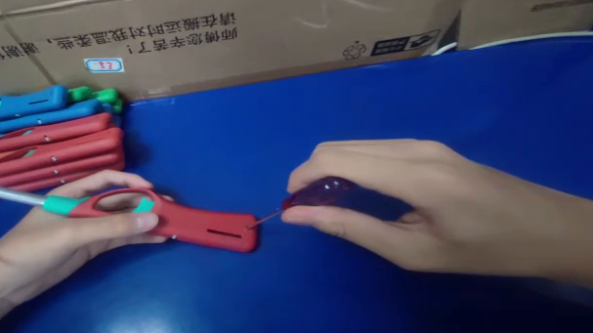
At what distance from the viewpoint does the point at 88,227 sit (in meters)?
0.187

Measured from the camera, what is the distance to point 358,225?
171mm

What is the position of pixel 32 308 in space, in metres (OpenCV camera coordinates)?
(-0.182, 0.134, 0.205)

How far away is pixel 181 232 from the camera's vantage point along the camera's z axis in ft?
0.754

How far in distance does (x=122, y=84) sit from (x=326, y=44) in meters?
0.268

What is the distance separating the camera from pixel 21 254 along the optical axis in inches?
6.66

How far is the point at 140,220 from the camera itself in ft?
0.677

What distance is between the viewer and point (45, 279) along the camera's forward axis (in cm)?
19.5

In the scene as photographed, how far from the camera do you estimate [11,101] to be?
266 millimetres

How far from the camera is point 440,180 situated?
14.3 centimetres

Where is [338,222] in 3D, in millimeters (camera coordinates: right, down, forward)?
(17, 34, 172)

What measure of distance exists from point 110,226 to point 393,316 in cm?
21.9

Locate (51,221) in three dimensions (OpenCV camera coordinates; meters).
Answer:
(-0.160, 0.052, 0.185)

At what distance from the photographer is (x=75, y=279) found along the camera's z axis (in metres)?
0.218
